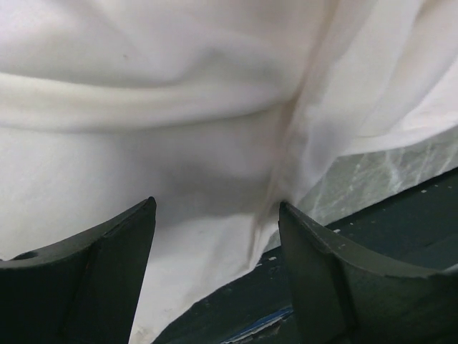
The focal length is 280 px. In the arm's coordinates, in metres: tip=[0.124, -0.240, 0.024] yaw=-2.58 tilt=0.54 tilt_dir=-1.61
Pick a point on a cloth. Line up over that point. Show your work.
Cloth: pixel (215, 107)
Spot straight below the gripper: (209, 193)
Offset right in the picture ≈ 0.003 m
Offset up in the picture ≈ 0.050 m
Picture right, in the arm's axes = (cos(yaw), sin(yaw)) = (cos(-2.58), sin(-2.58)) = (-0.846, -0.533)
Picture up, in the arm's axes = (-sin(yaw), cos(yaw)) = (0.533, -0.846)
Move = offset right × picture right + offset up × picture up = 0.003 × (-0.846, -0.533) + 0.050 × (0.533, -0.846) = (0.024, -0.044) m
New position = tip + move = (0.124, -0.240) + (0.024, -0.044) = (0.148, -0.284) m
Length of the move = √(0.024² + (-0.044)²) = 0.050 m
Already lined up (within 0.02 m)? 0.050 ≥ 0.02, so no
